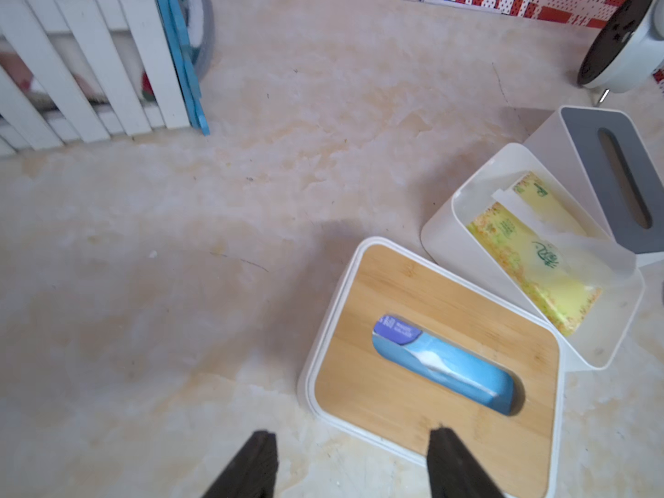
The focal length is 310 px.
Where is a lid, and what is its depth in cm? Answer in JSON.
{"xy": [380, 397], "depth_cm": 19.5}
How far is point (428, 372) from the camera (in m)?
0.217
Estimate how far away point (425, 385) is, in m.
0.205
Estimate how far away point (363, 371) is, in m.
0.198
